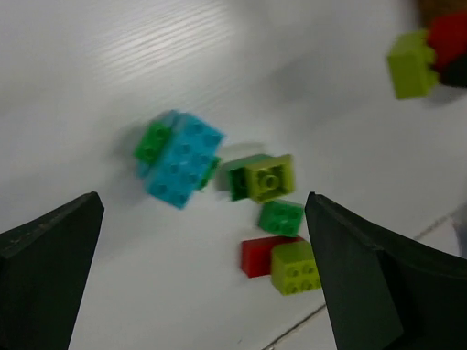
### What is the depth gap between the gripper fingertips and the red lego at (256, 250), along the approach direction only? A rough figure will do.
around 0.07 metres

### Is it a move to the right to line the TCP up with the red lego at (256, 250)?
yes

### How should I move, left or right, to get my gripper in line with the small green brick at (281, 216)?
right

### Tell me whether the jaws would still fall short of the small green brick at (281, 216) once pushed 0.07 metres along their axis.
yes

